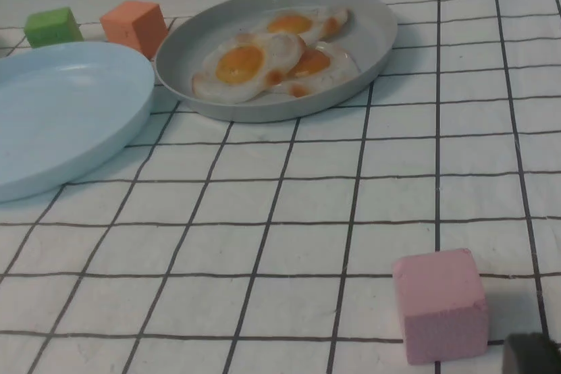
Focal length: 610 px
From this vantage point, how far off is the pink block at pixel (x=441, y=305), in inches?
9.6 inches.
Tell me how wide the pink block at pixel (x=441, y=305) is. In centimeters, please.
3.5 centimeters.
